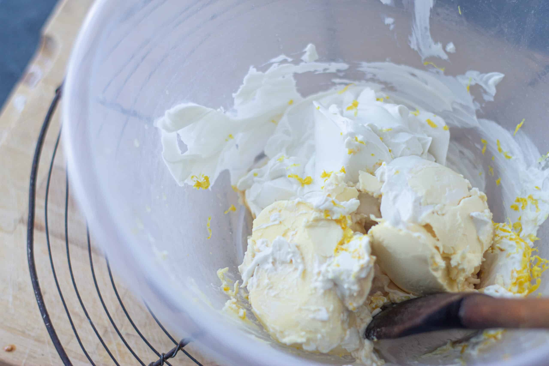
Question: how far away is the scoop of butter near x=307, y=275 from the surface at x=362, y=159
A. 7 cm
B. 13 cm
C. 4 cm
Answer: A

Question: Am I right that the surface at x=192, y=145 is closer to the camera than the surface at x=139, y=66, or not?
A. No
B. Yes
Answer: A

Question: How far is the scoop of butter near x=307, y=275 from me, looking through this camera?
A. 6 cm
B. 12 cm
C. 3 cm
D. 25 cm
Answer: D

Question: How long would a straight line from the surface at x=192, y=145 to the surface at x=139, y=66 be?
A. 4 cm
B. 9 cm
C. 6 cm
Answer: C

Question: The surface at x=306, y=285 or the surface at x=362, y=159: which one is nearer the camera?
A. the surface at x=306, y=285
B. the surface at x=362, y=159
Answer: A

